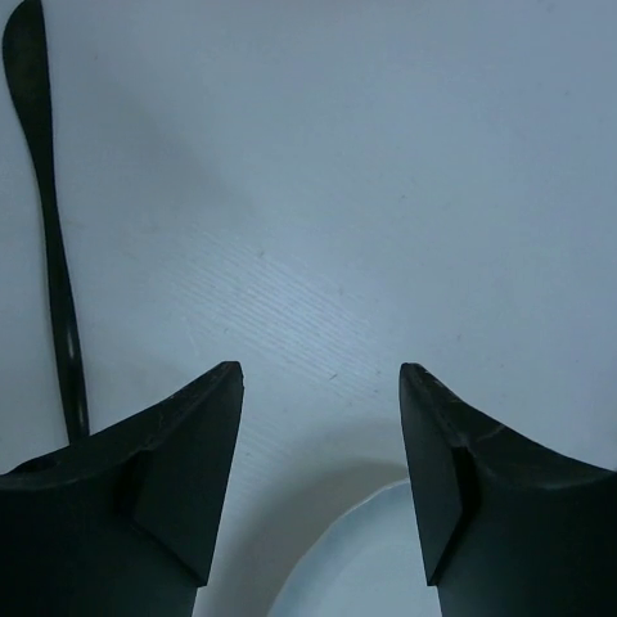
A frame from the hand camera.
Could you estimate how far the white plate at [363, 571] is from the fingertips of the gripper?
6.9 in
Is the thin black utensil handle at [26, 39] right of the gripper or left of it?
left
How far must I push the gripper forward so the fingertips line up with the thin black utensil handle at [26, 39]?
4.8 in
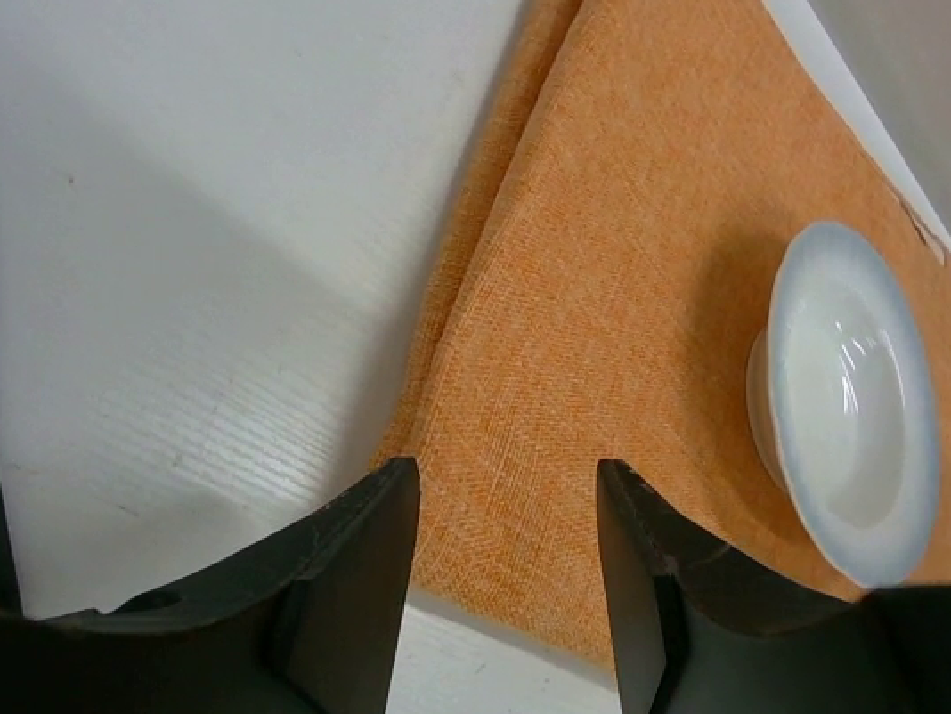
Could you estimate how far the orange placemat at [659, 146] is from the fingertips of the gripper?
8.5 in
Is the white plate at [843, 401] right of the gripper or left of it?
right
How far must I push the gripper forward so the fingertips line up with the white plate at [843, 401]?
6.2 in
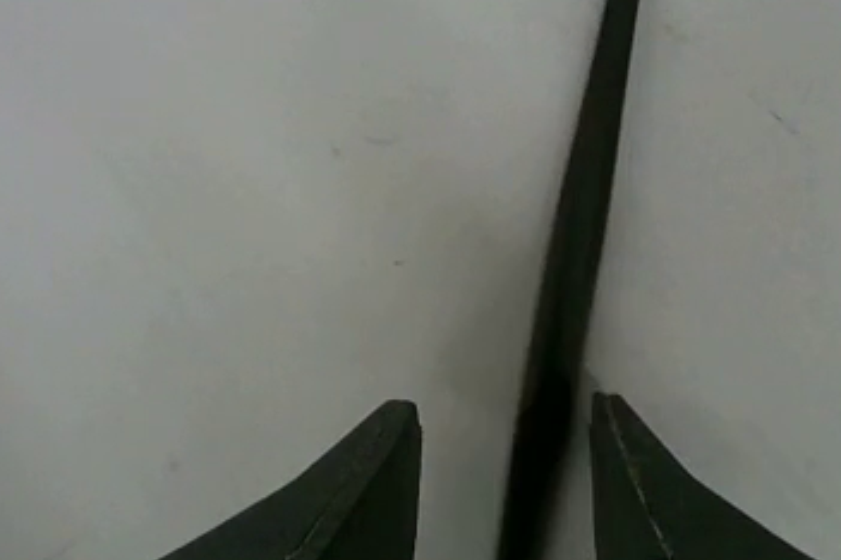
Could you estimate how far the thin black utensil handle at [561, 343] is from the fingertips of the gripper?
0.6 in
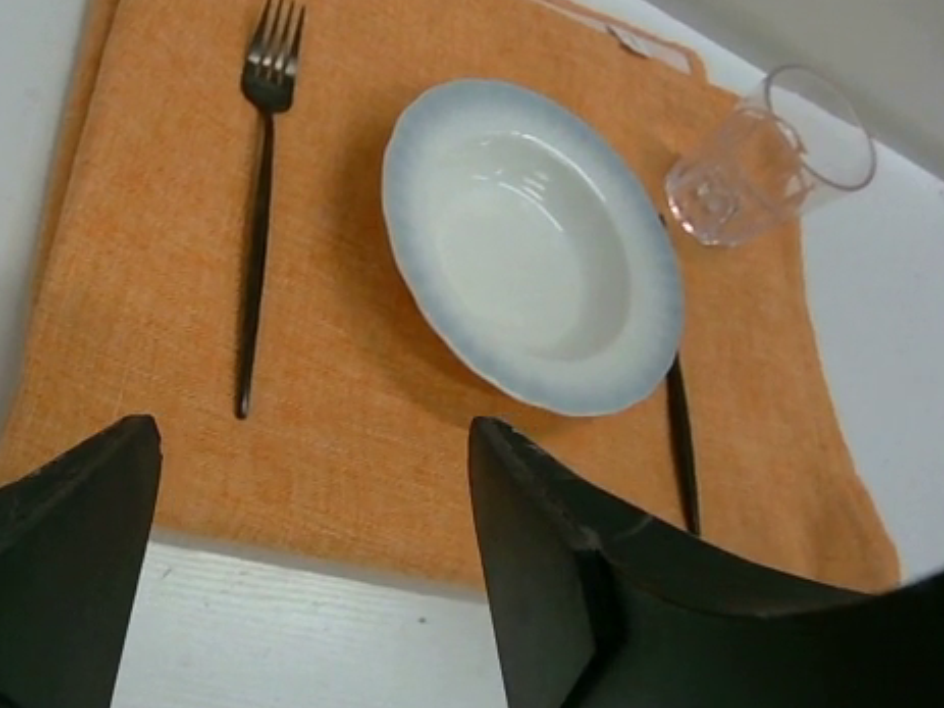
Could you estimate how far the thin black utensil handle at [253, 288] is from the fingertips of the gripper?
7.6 in
